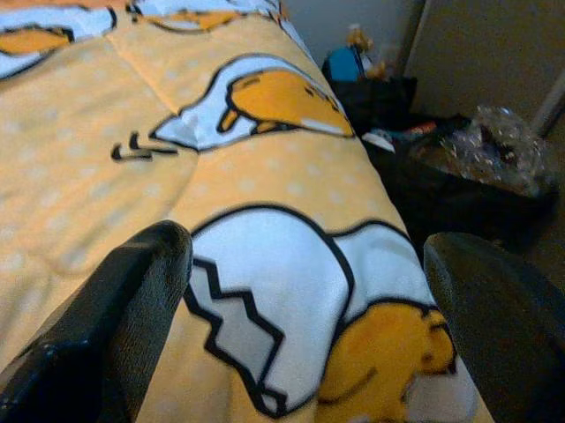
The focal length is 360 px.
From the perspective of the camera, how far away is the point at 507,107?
940 mm

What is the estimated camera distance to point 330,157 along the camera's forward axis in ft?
0.89

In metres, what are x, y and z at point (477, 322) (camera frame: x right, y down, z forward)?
(0.044, 0.026, 0.081)

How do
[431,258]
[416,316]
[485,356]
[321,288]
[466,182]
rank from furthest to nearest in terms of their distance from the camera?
[466,182] > [416,316] > [321,288] > [431,258] > [485,356]

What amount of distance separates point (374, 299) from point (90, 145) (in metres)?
0.21

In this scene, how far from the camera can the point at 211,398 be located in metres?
0.18

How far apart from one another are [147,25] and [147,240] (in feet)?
1.35

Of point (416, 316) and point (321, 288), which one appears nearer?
point (321, 288)

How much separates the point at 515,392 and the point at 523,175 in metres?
0.93

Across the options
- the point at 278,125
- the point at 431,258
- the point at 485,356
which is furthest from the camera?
the point at 278,125

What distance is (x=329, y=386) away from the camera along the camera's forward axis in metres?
0.20

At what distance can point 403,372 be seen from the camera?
8.79 inches

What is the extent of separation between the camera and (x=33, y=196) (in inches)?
8.32

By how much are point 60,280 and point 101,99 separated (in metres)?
0.17

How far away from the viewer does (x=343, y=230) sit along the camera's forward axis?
22.6 centimetres

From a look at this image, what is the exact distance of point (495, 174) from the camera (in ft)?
2.74

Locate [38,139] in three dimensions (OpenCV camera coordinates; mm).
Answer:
(-167, -47, 244)

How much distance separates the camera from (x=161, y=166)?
237mm

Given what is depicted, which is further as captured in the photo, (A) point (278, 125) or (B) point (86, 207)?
(A) point (278, 125)

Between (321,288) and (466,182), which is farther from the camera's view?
(466,182)

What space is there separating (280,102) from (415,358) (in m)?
0.22

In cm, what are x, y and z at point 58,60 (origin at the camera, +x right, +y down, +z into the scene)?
(-20.4, -13.5, 32.5)

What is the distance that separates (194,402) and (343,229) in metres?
0.13
